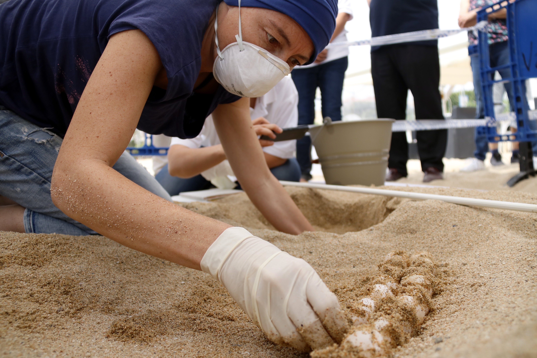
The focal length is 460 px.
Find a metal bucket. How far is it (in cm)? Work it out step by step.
Pixel: (353, 151)
Edge pixels: (316, 151), (389, 150)
Apparent size = √((389 − 316)² + (151 − 150)²) = 73 px
True size ≈ 23.6 cm
Depth = focal length × true size / apparent size = 460 × 23.6 / 73 = 148.7 cm
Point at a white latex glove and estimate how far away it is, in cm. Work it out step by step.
Pixel: (276, 290)
Edge pixels: (214, 242), (339, 342)
Apparent size = √((339 − 214)² + (342 − 242)²) = 160 px
True size ≈ 19.8 cm
Depth = focal length × true size / apparent size = 460 × 19.8 / 160 = 56.9 cm
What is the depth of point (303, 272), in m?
0.573
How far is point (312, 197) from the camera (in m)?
1.390
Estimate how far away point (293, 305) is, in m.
0.564
